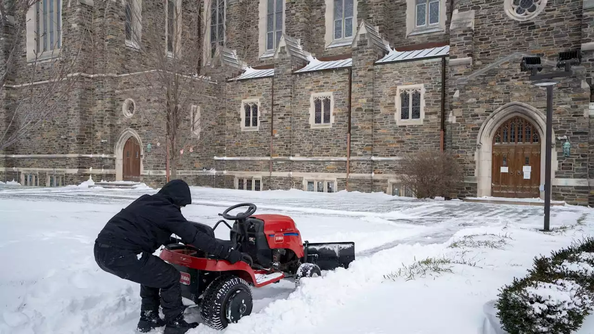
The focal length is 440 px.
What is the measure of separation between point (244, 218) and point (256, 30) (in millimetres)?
23193

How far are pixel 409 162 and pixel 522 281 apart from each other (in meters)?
14.1

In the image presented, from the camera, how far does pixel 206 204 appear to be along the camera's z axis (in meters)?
14.5

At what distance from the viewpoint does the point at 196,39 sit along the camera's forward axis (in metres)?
16.0

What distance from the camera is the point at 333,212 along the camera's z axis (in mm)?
12273

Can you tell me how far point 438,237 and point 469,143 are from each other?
9.54 m

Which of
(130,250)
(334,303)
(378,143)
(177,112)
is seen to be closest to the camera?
(130,250)

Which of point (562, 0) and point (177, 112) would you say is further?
point (562, 0)

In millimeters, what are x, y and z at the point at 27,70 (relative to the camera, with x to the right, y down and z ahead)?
(-16431, -5873, 26609)

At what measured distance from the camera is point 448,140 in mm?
17609

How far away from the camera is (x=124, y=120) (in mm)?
24422

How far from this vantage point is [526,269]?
5484 millimetres

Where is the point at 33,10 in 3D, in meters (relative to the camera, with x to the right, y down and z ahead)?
(-16.38, -9.72, 27.08)

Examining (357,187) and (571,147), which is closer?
(571,147)

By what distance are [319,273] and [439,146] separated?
1445 centimetres

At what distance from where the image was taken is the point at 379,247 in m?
7.47

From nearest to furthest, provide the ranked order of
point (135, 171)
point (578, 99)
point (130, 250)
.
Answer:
point (130, 250), point (578, 99), point (135, 171)

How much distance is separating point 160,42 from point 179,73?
3.19ft

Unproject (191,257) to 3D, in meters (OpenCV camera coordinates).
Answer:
(-0.94, 0.81, 3.90)

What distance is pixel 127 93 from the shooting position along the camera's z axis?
22797mm

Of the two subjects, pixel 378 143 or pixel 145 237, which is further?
pixel 378 143

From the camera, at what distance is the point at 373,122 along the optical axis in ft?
64.7

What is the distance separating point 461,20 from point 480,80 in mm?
2586
